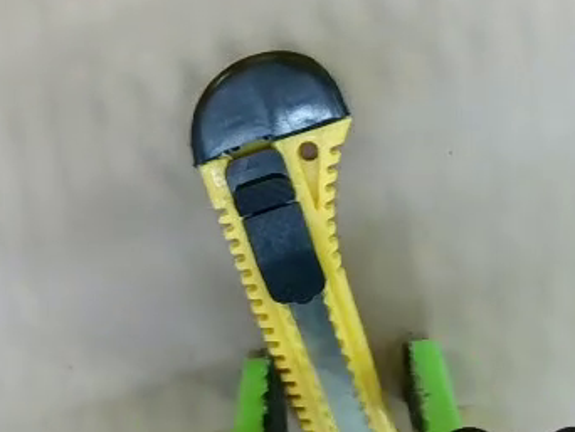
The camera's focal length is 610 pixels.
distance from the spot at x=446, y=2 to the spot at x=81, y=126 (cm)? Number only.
9.5
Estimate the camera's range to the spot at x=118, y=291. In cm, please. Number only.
15.7
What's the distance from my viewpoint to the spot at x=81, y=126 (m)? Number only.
0.146
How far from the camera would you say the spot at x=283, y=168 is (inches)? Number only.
5.3
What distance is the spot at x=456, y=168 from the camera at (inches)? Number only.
5.7
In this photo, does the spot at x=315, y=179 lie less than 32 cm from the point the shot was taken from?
yes
